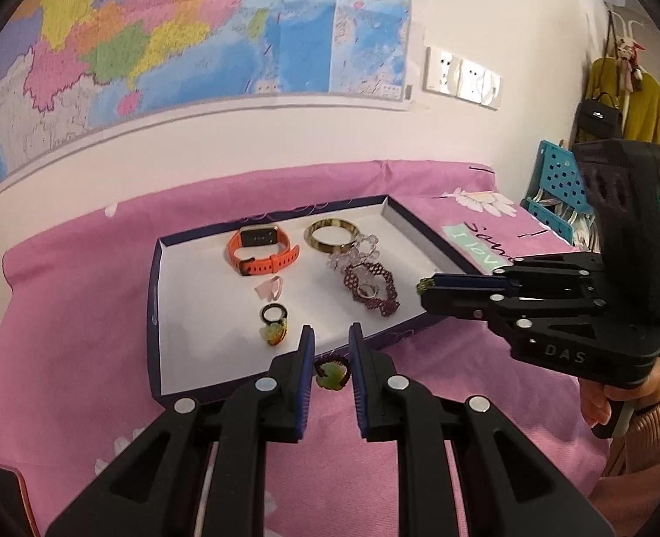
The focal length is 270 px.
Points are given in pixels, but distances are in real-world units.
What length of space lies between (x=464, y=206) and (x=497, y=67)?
0.368m

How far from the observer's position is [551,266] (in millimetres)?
135

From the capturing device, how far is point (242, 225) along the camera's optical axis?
288mm

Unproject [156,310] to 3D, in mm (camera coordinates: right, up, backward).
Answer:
(-145, -36, -189)

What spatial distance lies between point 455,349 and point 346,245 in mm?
156

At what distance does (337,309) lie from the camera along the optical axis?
0.772ft

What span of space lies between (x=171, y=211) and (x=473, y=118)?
1.972 feet

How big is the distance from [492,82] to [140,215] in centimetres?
71.0

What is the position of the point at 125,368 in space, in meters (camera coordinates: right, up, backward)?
(-0.171, -0.084, -0.163)

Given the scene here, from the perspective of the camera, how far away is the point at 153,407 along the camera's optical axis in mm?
145

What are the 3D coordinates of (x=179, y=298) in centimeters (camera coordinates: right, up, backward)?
(-14.3, -2.9, -22.4)

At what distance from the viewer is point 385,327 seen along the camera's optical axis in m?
0.223

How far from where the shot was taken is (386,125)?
15.63 inches

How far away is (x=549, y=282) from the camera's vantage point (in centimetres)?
12.7

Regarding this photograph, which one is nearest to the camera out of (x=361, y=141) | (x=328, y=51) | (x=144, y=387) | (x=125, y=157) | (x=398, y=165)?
(x=144, y=387)

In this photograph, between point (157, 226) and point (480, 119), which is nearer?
point (157, 226)

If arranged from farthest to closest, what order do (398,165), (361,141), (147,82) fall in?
(398,165) > (361,141) > (147,82)

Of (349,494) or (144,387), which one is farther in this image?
(144,387)

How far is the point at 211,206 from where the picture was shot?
0.337 m

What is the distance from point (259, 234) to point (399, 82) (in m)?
0.336

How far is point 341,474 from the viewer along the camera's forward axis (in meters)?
0.131

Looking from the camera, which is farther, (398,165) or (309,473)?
(398,165)

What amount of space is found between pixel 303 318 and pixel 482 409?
17.5 centimetres
